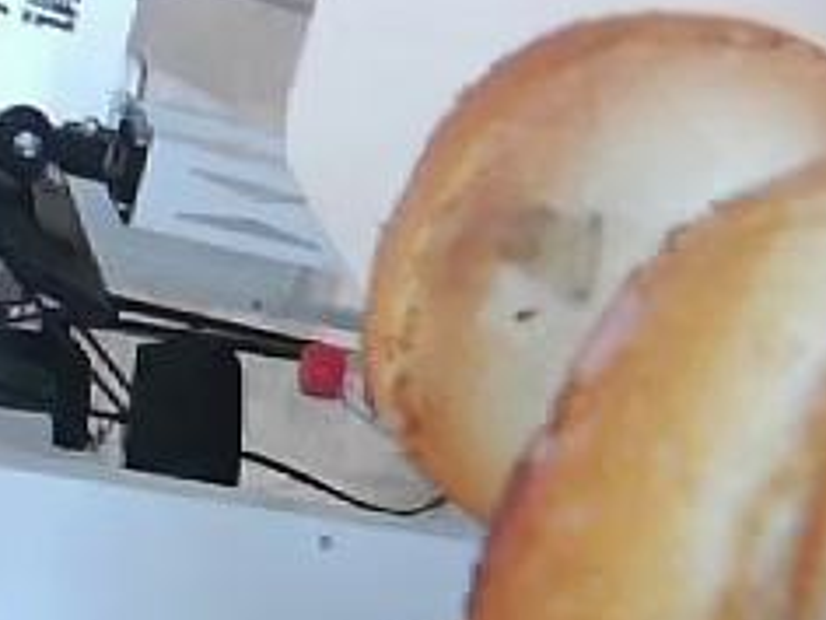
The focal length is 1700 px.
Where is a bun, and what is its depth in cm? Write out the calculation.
Pixel: (635, 120)
Endpoints: (369, 388), (800, 42)
Apparent size = sqrt((800 - 369)**2 + (388 - 42)**2) = 553 px
True size ~ 8.5 cm
Distance from the camera = focal length * true size / apparent size = 1700 * 8.5 / 553 = 26.1 cm
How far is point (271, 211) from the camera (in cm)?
124.7
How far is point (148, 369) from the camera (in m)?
2.52
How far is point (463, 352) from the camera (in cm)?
26.6
